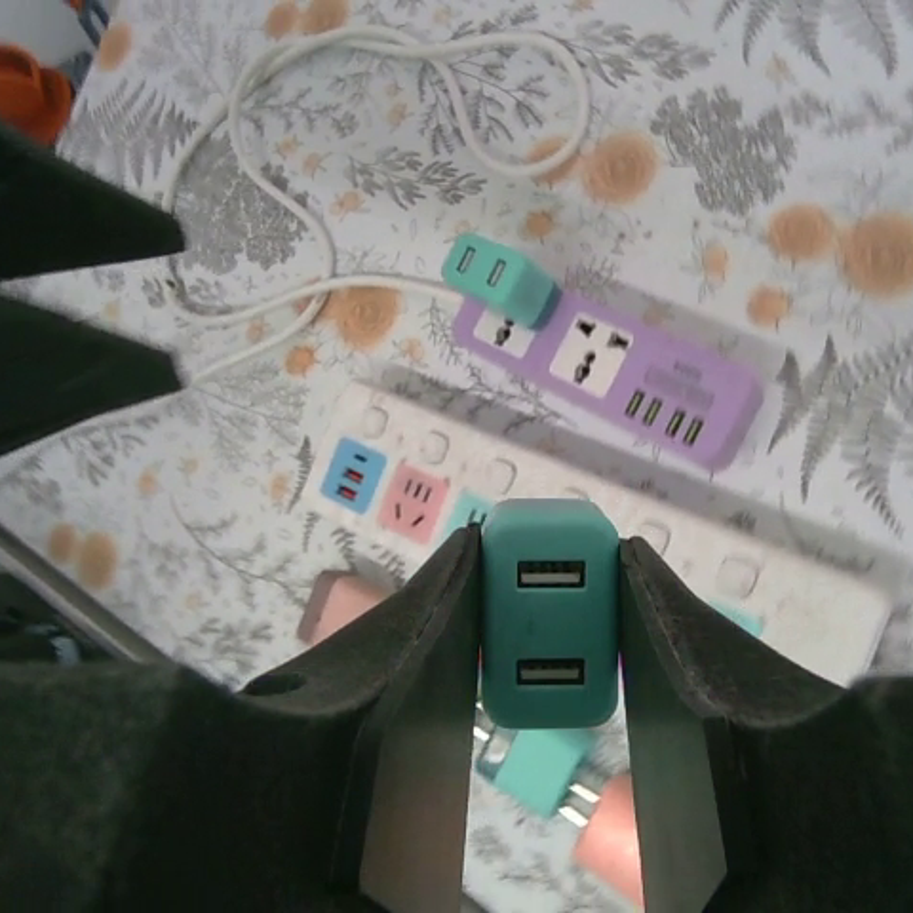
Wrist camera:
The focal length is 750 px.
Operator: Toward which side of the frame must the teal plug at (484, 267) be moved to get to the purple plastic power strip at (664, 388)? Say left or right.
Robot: right
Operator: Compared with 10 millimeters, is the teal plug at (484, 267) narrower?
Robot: No.
